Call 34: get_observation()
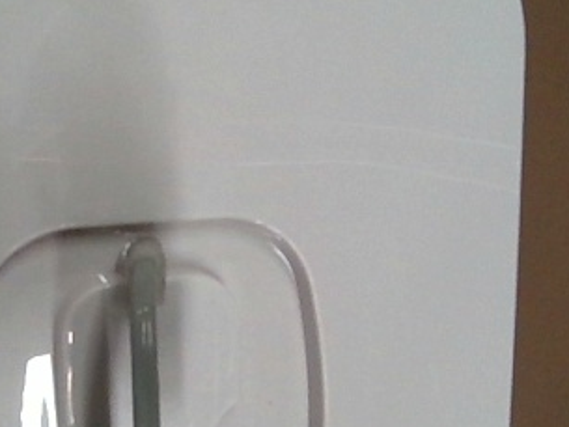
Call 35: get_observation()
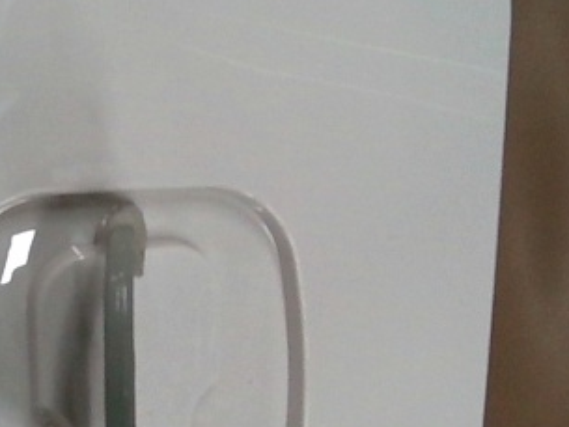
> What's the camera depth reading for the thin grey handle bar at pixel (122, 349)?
15.7 cm.
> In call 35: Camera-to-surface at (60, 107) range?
16.7 cm.
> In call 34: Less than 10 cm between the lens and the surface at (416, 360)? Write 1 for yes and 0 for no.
0
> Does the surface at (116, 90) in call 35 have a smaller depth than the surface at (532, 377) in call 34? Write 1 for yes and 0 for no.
1
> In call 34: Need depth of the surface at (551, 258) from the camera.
43.8 cm.
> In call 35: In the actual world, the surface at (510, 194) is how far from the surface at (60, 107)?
36.3 cm.
